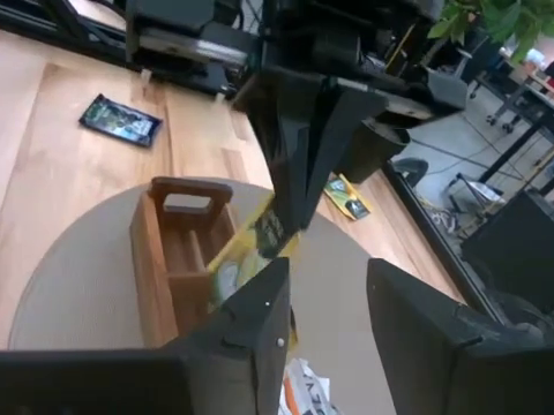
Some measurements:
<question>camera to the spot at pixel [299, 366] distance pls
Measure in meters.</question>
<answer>0.225 meters</answer>
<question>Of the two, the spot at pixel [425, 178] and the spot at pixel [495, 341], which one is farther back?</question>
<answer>The spot at pixel [425, 178]</answer>
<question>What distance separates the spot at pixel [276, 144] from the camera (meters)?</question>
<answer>0.197 meters</answer>
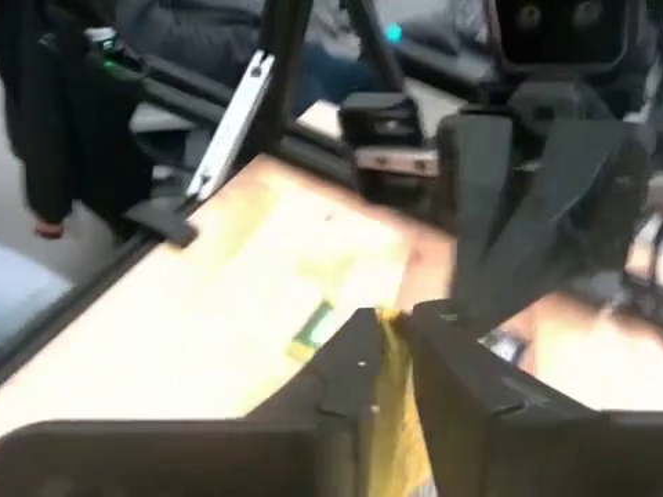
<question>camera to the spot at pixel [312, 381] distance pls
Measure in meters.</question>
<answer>0.068 meters</answer>
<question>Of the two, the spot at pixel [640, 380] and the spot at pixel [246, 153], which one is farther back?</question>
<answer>The spot at pixel [246, 153]</answer>
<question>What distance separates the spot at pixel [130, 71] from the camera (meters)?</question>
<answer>0.526 meters</answer>
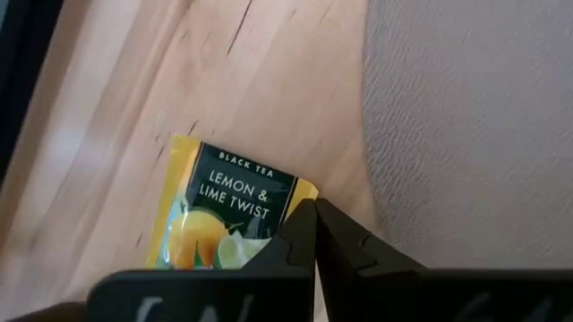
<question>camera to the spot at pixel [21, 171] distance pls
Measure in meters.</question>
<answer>0.148 meters</answer>
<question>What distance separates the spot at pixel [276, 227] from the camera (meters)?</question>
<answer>0.103 meters</answer>
